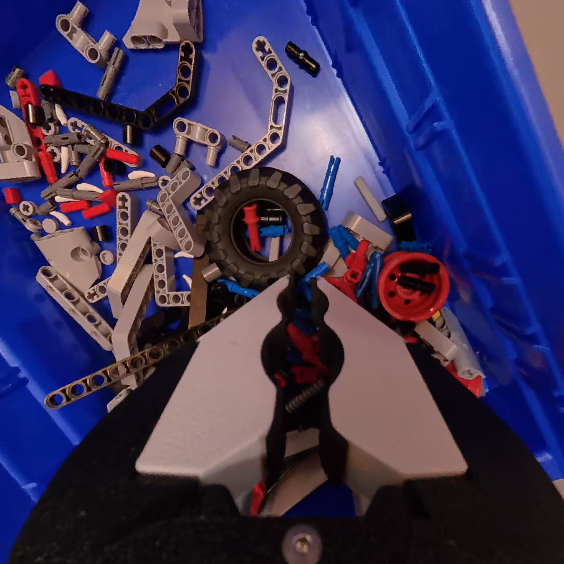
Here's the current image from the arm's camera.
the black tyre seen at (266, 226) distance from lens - 169mm
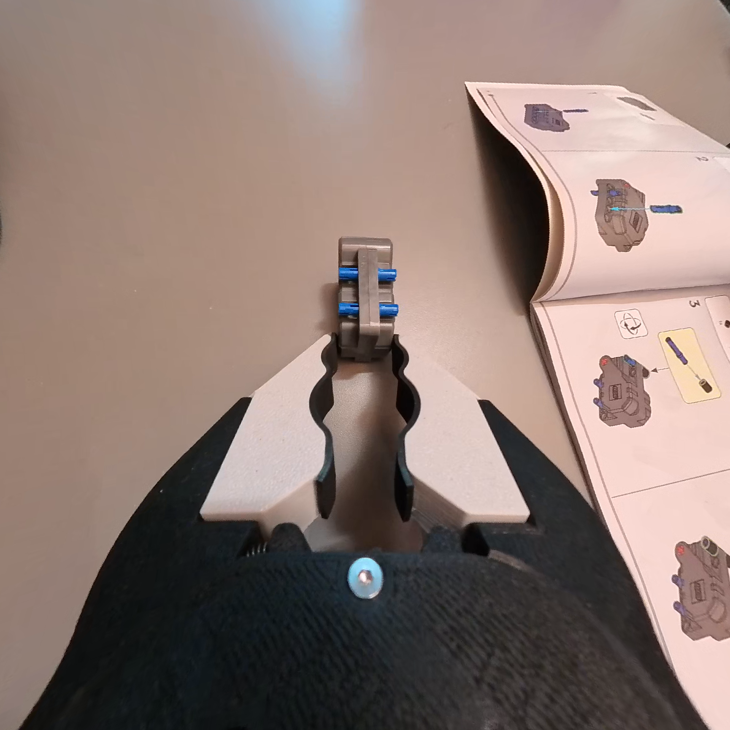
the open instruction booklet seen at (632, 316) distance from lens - 171mm
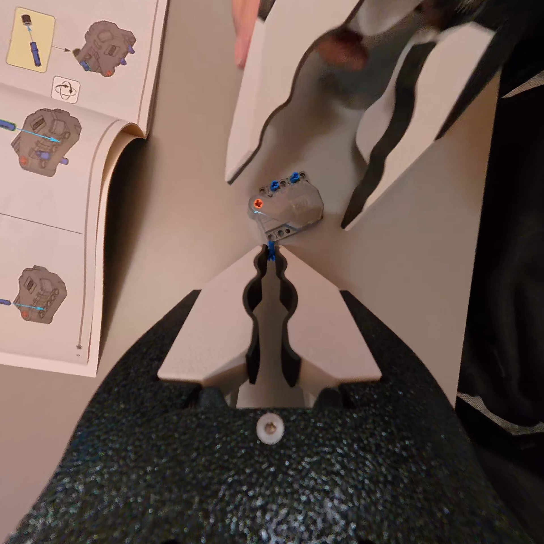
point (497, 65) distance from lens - 103mm
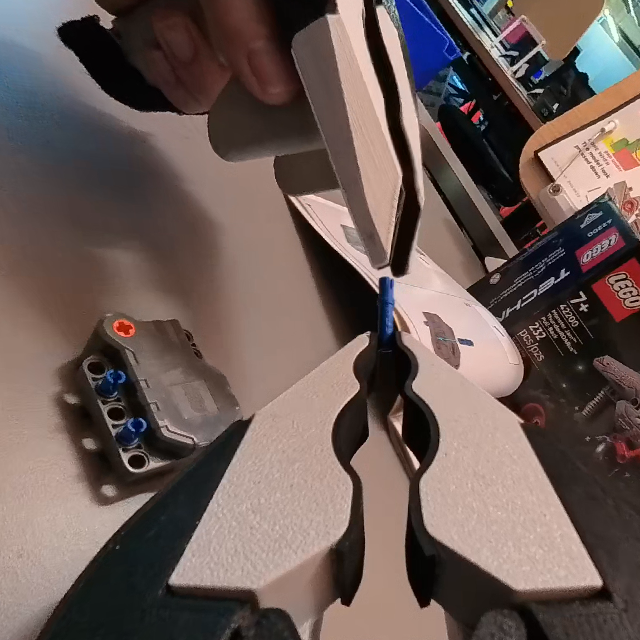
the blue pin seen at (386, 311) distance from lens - 137mm
